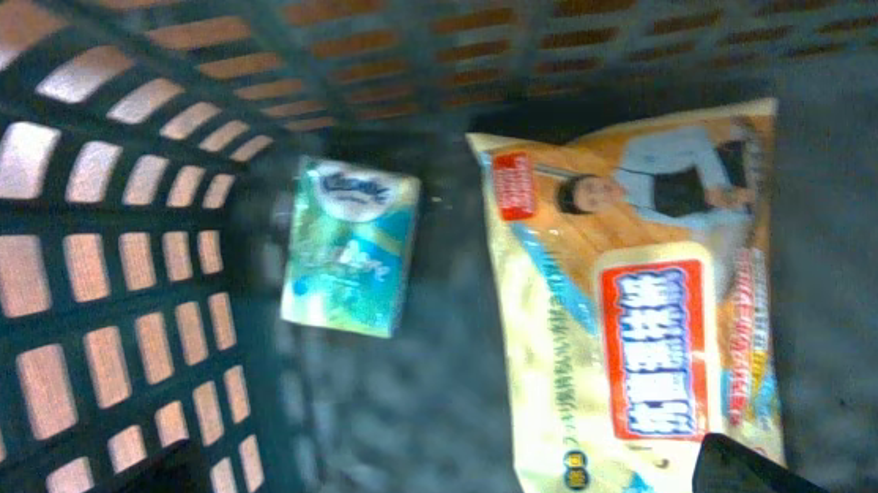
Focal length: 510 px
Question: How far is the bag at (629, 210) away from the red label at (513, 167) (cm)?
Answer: 5.2cm.

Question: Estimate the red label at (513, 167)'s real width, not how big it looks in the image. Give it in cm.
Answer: 1.6cm.

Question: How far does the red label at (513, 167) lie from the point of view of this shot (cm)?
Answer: 21.5cm.

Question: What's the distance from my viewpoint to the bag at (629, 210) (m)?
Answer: 0.213m.

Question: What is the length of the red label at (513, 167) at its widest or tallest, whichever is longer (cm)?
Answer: 2.8cm.

